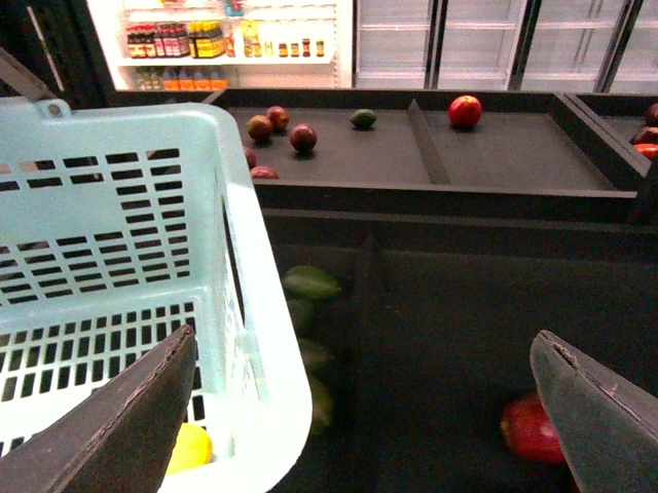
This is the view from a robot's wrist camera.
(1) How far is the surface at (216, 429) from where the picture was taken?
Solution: I'd estimate 34.0 cm.
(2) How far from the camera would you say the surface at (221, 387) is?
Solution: 35.5 cm, roughly.
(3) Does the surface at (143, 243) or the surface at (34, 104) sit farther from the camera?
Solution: The surface at (143, 243) is the farther one.
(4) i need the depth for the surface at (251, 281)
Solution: 21.0 cm or so.
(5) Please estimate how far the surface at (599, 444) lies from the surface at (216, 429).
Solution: 32.0 cm
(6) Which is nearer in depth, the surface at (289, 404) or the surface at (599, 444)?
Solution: I'd say the surface at (599, 444).
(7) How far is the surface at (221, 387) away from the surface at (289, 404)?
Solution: About 21.1 cm.
